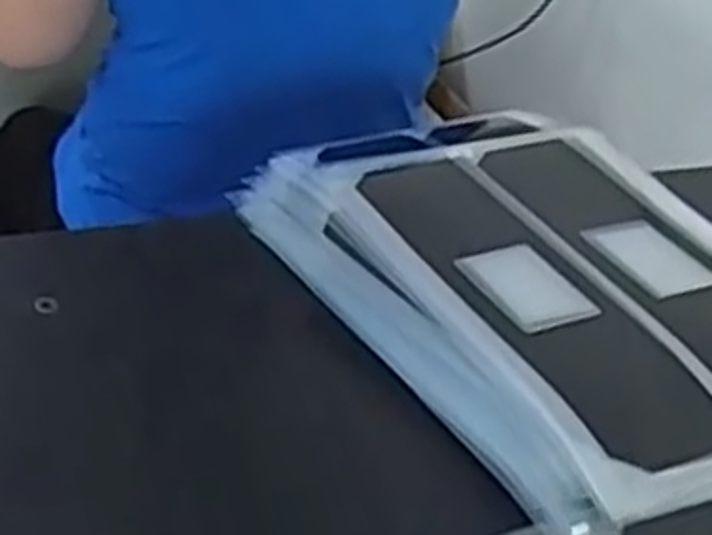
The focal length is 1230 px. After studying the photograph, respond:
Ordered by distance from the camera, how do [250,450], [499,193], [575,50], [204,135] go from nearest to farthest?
[250,450]
[499,193]
[204,135]
[575,50]

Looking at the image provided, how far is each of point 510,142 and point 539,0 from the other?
914 millimetres

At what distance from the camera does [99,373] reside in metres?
0.62

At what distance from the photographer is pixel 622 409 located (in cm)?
66.7

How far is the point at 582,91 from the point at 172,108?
915mm

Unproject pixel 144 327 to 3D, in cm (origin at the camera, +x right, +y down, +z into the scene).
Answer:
(-11.3, 3.2, 65.0)

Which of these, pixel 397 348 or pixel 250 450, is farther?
pixel 397 348

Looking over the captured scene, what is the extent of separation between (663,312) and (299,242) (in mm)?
208

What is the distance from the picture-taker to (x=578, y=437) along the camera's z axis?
1.973 ft

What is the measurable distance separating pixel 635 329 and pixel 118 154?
0.51 meters

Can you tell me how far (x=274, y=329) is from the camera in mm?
680

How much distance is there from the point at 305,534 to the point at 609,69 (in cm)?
127.3

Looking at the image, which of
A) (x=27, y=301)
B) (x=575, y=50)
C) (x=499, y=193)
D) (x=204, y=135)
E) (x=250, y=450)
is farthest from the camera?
(x=575, y=50)

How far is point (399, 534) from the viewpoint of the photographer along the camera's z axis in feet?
1.89

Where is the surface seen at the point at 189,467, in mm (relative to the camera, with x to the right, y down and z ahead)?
(-79, 95, 584)

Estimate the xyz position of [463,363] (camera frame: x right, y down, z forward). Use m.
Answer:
(0.055, 0.050, 0.651)

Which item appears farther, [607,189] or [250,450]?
[607,189]

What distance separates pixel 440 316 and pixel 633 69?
3.688 ft

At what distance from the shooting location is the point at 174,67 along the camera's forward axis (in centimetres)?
94.4

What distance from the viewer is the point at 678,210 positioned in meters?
0.80

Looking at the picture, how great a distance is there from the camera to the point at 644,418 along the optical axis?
67.1 centimetres

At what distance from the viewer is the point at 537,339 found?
651 mm

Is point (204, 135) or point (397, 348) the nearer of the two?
point (397, 348)
